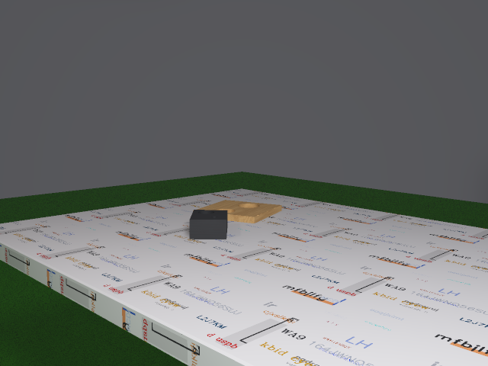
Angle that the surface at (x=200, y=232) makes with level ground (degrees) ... 90°
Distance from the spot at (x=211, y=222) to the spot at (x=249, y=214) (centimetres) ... 14 centimetres
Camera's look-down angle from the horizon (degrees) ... 8°
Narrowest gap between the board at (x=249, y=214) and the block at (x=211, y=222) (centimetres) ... 5 centimetres
